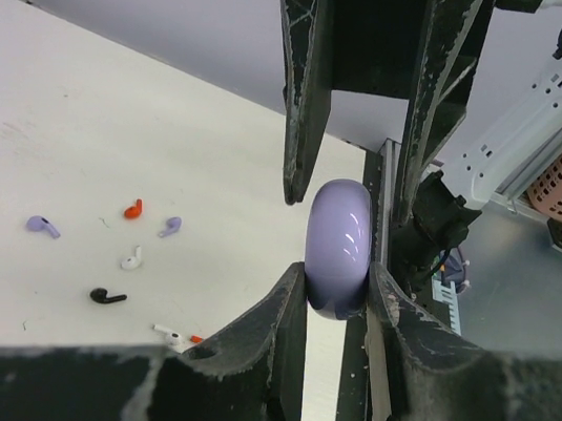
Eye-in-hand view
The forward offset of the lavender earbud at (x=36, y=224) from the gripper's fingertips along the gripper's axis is 18 cm.
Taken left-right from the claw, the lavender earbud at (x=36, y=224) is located 31 cm to the left.
